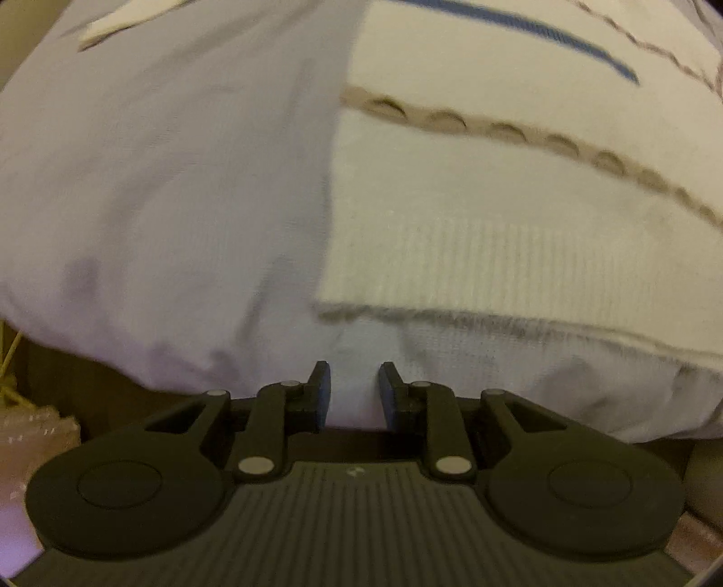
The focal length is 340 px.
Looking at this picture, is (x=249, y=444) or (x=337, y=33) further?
(x=337, y=33)

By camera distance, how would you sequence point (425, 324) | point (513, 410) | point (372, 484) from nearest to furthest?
point (372, 484)
point (513, 410)
point (425, 324)

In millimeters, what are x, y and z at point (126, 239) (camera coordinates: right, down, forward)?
(-146, -31, 173)

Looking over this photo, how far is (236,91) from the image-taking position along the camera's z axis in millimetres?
187

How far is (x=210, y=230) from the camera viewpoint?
0.555ft

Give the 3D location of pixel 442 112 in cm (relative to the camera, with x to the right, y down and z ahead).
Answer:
(4.8, -10.1, 16.9)

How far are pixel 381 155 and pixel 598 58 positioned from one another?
0.22 meters

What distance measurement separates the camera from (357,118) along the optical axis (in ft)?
0.56

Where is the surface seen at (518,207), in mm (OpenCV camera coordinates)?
(88, -45, 166)

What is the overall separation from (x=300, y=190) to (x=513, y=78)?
0.507 feet

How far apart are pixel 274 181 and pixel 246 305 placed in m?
0.07

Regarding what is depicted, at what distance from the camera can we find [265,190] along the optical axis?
0.564 ft

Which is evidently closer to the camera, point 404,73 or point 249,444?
point 249,444

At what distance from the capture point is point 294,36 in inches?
7.56

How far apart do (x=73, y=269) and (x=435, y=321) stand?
23.5 centimetres

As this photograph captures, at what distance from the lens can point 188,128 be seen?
0.18 m

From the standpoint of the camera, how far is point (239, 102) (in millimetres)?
186

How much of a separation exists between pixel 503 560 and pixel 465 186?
0.17 metres

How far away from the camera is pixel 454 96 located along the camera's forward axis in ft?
0.55

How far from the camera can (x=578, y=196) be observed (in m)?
0.16

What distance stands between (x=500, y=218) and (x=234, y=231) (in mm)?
142

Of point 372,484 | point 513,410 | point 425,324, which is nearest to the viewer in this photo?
point 372,484

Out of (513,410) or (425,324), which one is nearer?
(513,410)
